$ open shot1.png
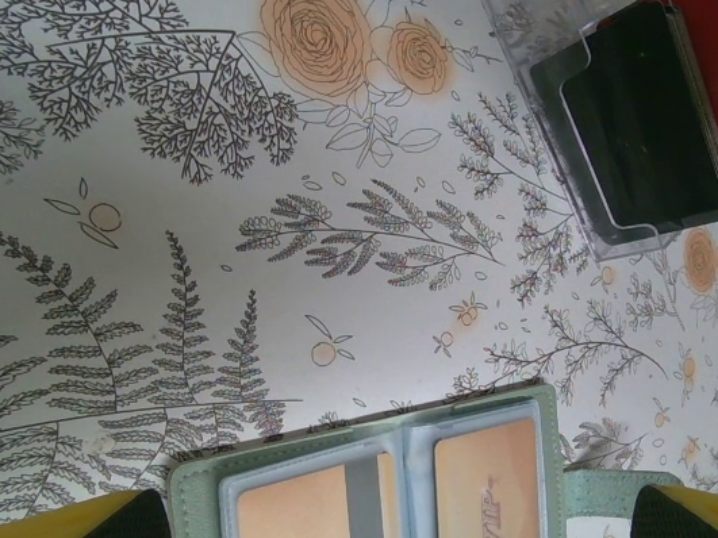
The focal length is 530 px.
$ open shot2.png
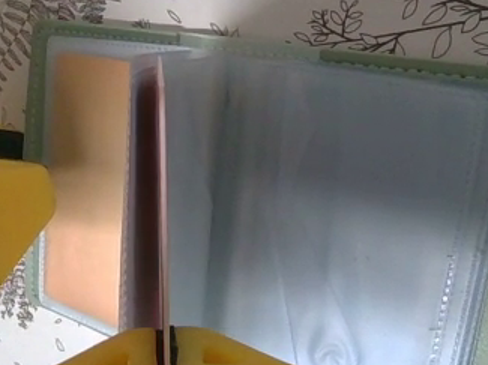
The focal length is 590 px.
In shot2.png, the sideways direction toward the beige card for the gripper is left.
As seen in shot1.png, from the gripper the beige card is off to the right.
